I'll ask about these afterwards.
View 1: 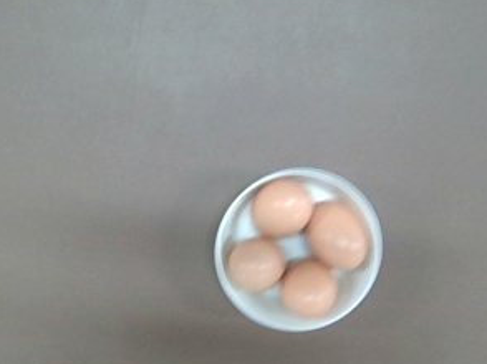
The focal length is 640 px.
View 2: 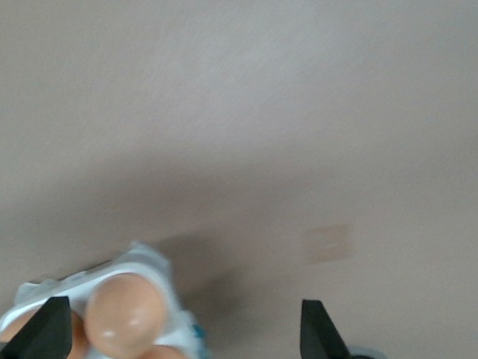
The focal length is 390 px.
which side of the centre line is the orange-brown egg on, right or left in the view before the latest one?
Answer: right
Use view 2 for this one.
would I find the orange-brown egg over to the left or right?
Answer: left
